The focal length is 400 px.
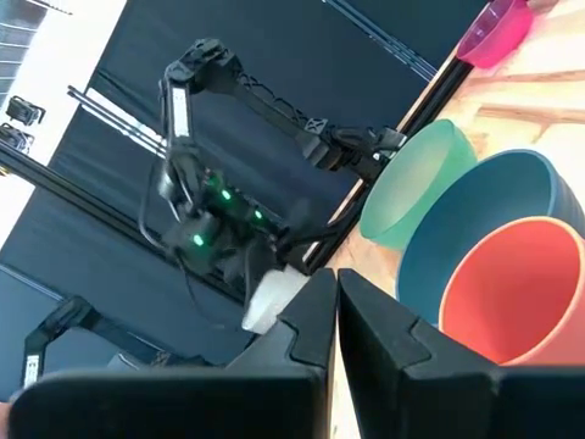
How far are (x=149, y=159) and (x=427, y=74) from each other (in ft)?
3.804

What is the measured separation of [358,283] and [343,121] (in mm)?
1567

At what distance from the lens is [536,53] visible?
0.503 m

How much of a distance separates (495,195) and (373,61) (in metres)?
1.339

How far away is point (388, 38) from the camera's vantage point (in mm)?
1491

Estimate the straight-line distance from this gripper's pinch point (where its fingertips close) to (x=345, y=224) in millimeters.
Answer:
684

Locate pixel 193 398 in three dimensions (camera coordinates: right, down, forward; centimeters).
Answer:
(-0.9, 1.6, 3.4)

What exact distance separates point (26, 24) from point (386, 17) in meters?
2.226

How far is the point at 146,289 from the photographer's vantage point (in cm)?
182.3

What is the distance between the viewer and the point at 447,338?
67 mm

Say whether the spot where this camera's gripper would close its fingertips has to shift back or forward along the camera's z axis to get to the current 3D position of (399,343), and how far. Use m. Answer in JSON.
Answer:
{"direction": "back", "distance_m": 0.044}

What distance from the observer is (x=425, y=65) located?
1515mm

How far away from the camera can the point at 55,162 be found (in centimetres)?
166.0

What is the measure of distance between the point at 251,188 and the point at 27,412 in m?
1.684

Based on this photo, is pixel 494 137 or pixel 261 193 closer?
pixel 494 137

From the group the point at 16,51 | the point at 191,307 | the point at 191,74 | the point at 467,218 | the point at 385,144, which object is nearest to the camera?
the point at 467,218

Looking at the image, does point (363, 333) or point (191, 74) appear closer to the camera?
point (363, 333)

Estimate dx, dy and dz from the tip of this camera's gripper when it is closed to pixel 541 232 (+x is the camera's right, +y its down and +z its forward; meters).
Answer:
(0.110, -0.013, 0.082)

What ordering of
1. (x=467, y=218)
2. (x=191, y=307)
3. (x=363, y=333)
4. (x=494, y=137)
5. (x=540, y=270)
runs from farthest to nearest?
(x=191, y=307), (x=494, y=137), (x=467, y=218), (x=540, y=270), (x=363, y=333)

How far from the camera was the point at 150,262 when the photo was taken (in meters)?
1.784

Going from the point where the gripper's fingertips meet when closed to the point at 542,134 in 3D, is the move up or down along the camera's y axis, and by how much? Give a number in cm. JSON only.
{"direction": "up", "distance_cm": 10.4}

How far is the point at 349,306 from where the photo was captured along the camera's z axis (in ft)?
0.282

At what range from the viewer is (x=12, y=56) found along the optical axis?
249.0 centimetres

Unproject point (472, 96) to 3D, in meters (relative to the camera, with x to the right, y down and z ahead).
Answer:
(0.278, -0.189, 0.608)

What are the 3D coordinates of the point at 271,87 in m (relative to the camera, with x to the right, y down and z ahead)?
(-0.083, -0.519, 1.561)

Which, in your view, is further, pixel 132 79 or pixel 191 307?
pixel 191 307

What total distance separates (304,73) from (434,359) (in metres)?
1.596
